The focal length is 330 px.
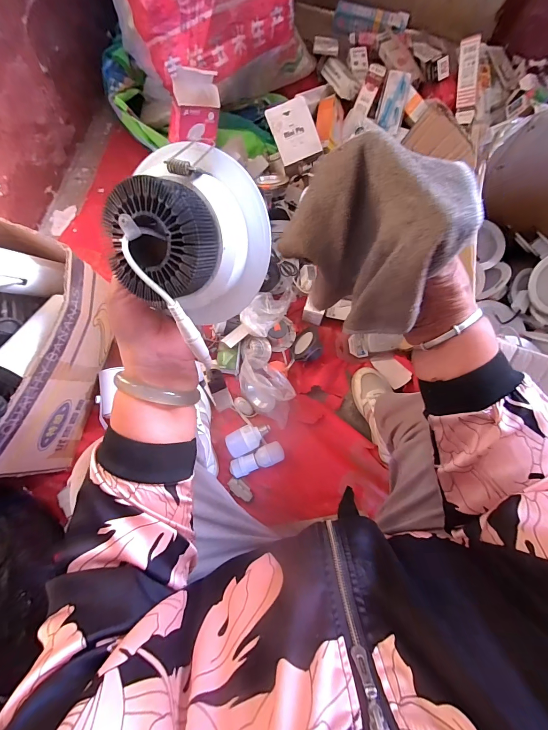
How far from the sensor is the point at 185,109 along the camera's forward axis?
2.378 feet

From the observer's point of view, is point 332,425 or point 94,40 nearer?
point 332,425

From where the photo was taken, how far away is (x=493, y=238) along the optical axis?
0.843 meters

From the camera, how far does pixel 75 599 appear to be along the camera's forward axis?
25.2 cm

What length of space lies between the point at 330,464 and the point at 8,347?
0.699m

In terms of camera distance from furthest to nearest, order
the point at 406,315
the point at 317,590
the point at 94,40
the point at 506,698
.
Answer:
the point at 94,40 > the point at 406,315 > the point at 317,590 > the point at 506,698

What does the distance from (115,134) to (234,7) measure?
49.2cm

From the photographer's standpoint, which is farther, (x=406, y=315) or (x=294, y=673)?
(x=406, y=315)

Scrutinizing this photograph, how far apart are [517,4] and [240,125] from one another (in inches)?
35.64

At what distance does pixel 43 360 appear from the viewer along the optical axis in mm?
571

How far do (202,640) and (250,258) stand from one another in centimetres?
27.6

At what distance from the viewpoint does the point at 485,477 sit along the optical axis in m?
0.287

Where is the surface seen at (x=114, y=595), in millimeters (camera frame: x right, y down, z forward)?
(-119, 173, 245)

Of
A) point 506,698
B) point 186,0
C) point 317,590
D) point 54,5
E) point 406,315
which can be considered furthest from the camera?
point 54,5

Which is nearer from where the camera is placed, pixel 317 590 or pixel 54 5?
pixel 317 590

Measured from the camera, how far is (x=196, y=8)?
69.2 cm

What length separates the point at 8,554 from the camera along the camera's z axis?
2.168ft

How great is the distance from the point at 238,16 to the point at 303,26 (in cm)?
54.0

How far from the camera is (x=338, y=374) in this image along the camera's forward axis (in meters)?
0.850

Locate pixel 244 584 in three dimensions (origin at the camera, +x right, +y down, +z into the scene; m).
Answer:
(-0.025, 0.181, 0.271)

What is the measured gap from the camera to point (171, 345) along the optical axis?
0.277 metres

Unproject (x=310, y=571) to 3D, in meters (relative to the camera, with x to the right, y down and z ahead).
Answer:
(0.028, 0.158, 0.251)

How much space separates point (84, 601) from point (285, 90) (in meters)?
1.282
